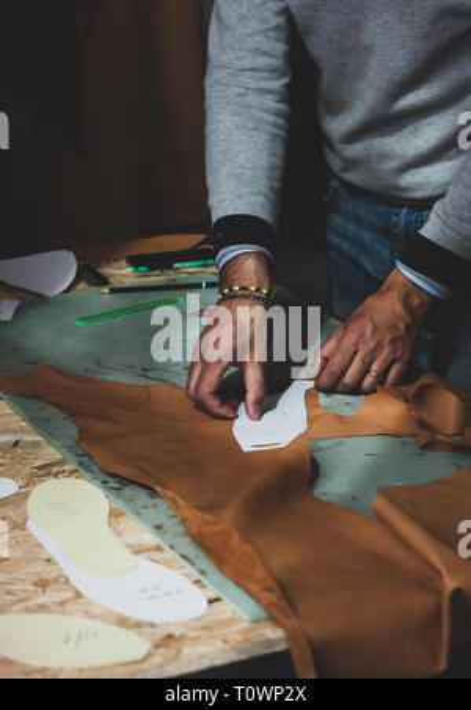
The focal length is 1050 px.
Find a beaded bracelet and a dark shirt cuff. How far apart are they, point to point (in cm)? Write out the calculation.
Beaded bracelet: pixel (247, 296), depth ≈ 144.6 cm
Dark shirt cuff: pixel (244, 233), depth ≈ 152.9 cm
Gap in the image plane ≈ 9.6 cm
Depth gap = 152.9 - 144.6 = 8.3 cm
Distance = sqrt(gap in the image plane^2 + depth gap^2) = sqrt(9.6^2 + 8.3^2) = 12.7 cm
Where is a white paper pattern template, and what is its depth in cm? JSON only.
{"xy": [275, 420], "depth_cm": 130.7}
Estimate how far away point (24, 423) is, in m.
1.30
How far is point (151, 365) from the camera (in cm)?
146.8
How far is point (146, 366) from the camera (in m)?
1.46
